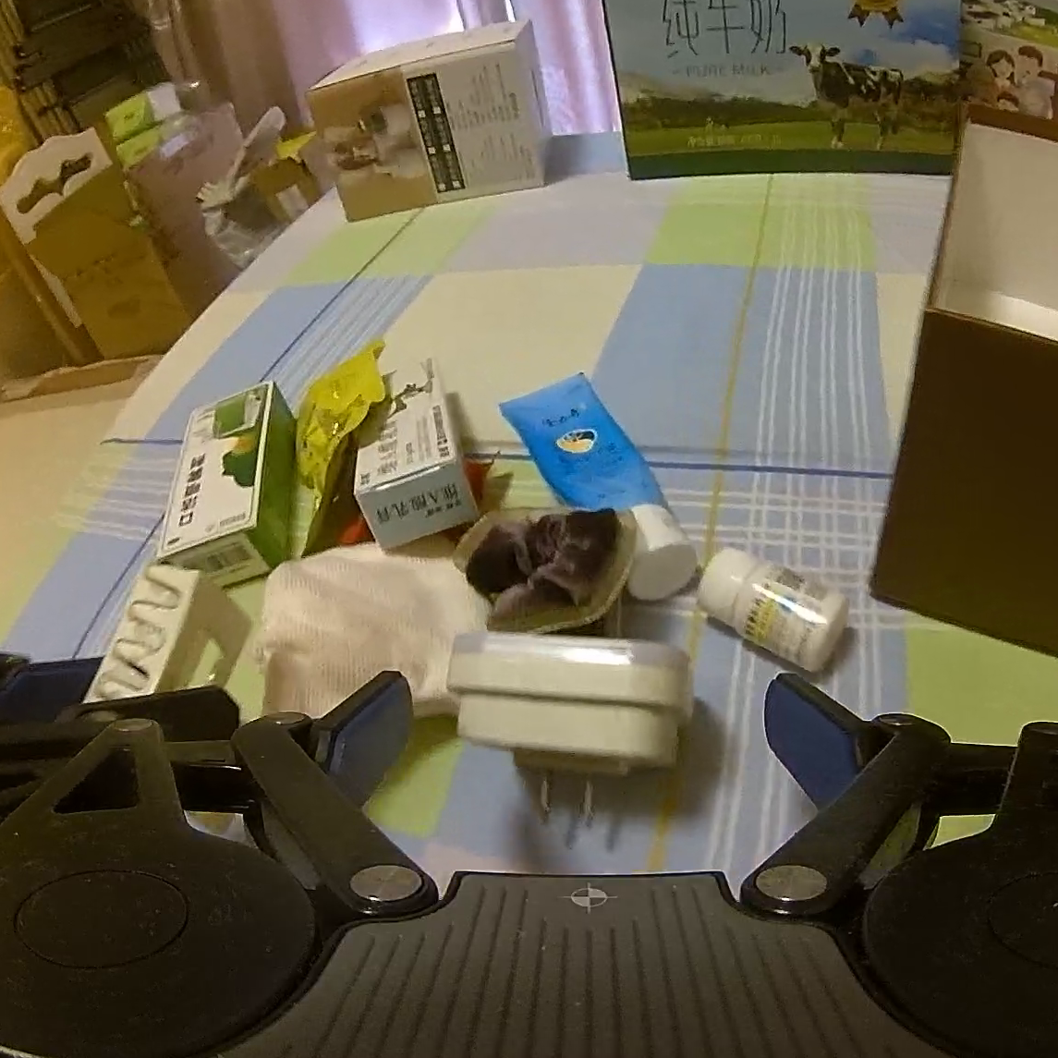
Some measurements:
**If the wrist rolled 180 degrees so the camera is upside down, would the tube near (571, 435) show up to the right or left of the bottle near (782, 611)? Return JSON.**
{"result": "right"}

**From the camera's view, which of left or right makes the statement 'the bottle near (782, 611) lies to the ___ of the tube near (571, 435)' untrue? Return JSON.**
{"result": "left"}

